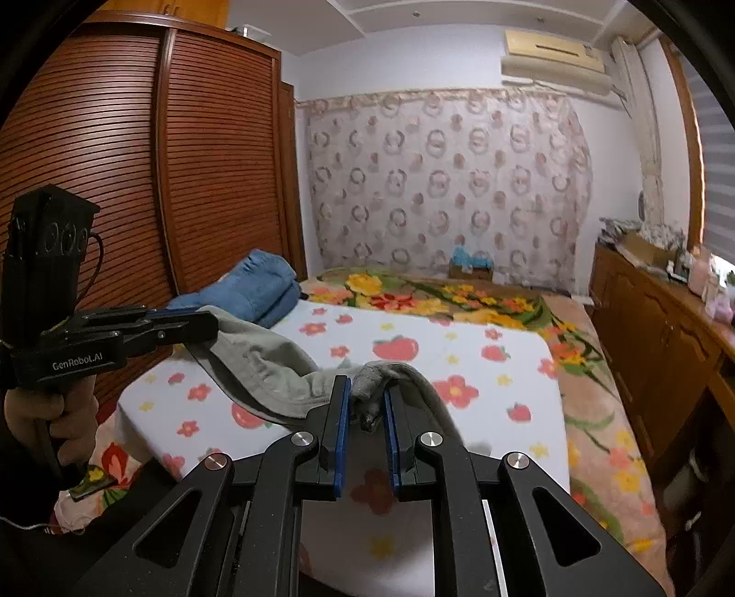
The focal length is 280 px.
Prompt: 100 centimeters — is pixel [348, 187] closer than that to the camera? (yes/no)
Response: no

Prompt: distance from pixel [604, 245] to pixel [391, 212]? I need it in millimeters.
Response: 1729 millimeters

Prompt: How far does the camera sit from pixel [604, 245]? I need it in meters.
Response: 1.511 meters

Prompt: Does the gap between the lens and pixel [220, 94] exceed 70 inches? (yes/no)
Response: no

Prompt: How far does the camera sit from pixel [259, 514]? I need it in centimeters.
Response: 5.1 centimeters

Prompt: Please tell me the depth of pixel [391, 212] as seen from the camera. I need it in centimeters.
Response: 218.3 centimeters

